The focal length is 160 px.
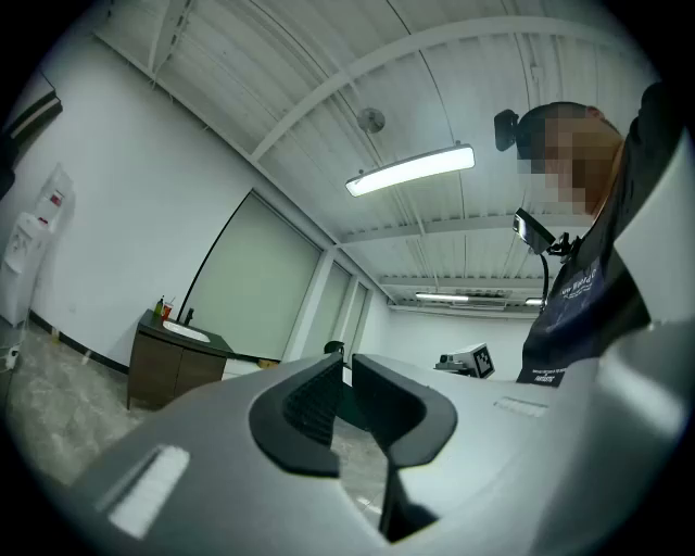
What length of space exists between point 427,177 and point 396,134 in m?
0.544

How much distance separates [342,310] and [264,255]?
189.4 cm

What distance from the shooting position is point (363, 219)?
2362 mm

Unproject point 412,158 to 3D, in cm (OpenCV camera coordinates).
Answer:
(50.4, -93.6, 108.4)

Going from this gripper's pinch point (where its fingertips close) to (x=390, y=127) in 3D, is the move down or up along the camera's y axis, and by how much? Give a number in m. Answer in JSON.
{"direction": "up", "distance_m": 1.338}

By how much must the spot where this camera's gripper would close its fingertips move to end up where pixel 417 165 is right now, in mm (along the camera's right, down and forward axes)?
(538, -929, 986)

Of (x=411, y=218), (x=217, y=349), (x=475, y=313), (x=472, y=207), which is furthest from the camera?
(x=475, y=313)

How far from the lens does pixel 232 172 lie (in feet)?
4.871

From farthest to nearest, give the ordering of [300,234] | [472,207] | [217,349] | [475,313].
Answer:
[475,313]
[300,234]
[472,207]
[217,349]

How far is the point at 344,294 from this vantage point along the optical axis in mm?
3463

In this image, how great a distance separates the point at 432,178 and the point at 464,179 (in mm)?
324

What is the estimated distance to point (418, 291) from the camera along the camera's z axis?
3.966 m

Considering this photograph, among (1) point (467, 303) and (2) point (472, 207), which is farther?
(1) point (467, 303)

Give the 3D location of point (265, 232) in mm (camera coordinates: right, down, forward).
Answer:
(-1126, -587, 2050)

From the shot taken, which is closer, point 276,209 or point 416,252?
point 276,209

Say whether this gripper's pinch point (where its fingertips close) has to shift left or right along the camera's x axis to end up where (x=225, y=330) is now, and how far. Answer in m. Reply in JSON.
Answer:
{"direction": "left", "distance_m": 1.460}

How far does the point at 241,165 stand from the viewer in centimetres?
155.2

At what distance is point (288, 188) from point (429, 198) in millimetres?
1750

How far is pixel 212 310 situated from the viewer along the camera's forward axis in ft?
4.960

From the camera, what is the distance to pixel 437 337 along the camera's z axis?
392.8 cm

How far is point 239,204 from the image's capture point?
1.616m

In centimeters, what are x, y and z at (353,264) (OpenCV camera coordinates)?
(10.6, -24.3, 340.2)

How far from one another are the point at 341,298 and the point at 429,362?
2.901m

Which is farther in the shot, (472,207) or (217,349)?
(472,207)

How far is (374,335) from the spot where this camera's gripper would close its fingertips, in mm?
4348

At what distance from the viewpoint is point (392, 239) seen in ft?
7.562

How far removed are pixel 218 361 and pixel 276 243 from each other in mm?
1634
